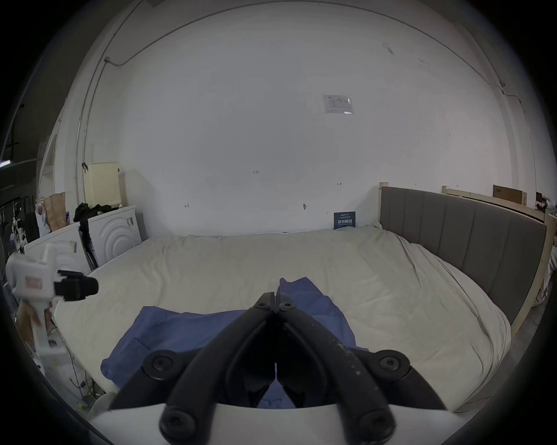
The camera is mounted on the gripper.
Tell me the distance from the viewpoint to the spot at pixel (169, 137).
Roughly 1120 millimetres from the viewpoint.
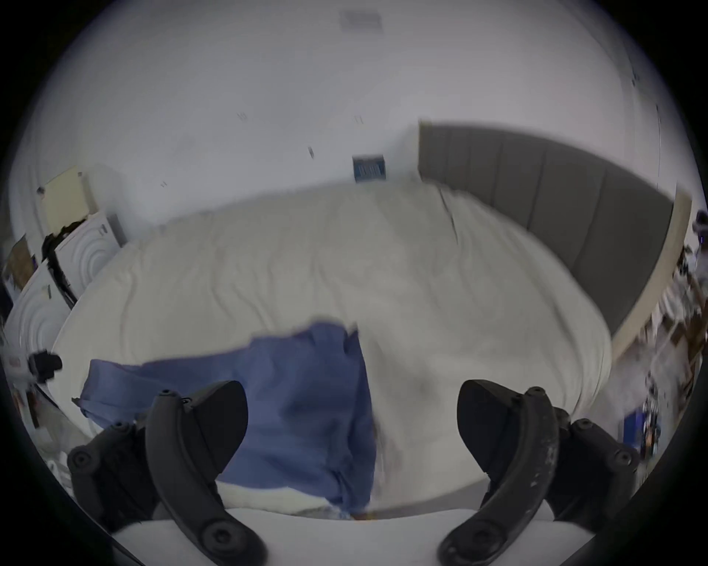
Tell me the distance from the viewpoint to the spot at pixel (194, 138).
Roughly 751 millimetres from the viewpoint.
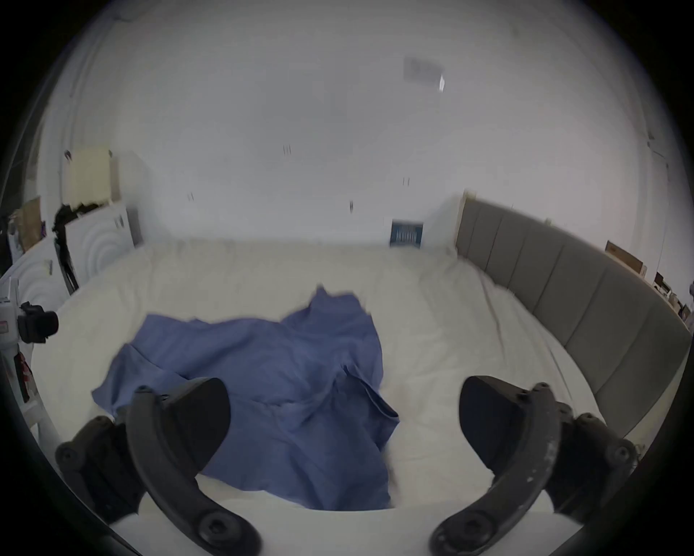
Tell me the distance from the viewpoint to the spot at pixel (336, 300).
Roughly 530 millimetres from the viewpoint.
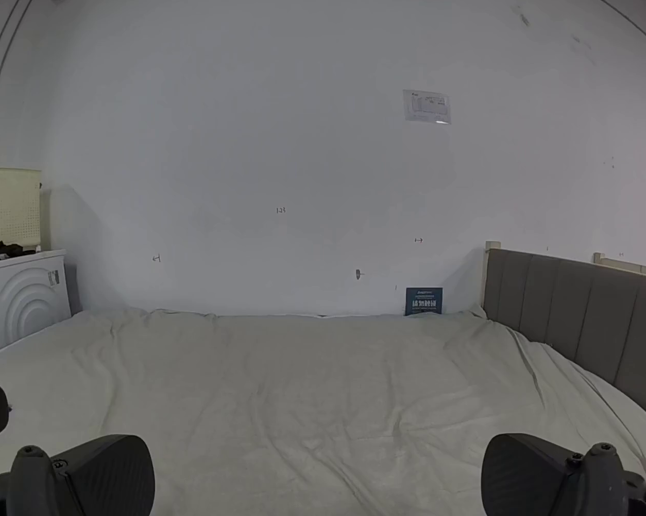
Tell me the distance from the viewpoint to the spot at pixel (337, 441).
Roughly 430 millimetres from the viewpoint.
